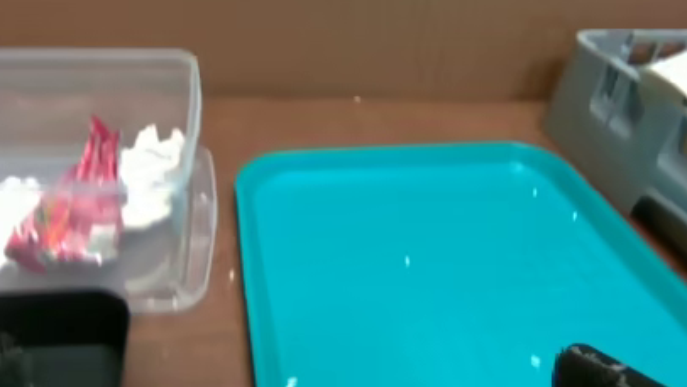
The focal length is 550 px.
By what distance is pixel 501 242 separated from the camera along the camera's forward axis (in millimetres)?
446

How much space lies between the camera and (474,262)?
0.42 meters

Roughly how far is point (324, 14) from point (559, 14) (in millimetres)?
248

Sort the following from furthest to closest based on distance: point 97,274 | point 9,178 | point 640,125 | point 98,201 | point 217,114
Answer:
point 217,114, point 640,125, point 9,178, point 97,274, point 98,201

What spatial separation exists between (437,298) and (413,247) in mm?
51

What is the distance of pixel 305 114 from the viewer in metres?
0.58

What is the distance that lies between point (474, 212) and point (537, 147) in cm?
14.6

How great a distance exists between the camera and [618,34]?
22.49 inches

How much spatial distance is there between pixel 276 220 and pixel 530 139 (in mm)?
297

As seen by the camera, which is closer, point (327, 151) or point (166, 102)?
point (166, 102)

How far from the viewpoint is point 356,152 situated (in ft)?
1.64

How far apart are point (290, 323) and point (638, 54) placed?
0.47m

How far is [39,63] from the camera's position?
394 mm

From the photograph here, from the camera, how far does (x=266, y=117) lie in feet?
1.85

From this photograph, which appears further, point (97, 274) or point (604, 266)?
point (604, 266)

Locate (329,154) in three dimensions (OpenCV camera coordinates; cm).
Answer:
(-1.4, -3.5, 49.4)

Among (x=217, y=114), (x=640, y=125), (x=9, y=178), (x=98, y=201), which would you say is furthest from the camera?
(x=217, y=114)

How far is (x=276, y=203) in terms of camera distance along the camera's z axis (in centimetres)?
45.1

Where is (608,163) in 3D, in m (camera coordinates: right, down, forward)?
(0.239, -0.028, 0.521)

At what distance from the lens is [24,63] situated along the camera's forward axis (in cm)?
39.1

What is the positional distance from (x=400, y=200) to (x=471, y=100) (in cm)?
22.4

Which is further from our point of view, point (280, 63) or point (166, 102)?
point (280, 63)

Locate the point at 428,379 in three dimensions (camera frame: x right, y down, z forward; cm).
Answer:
(5.0, 11.0, 33.6)
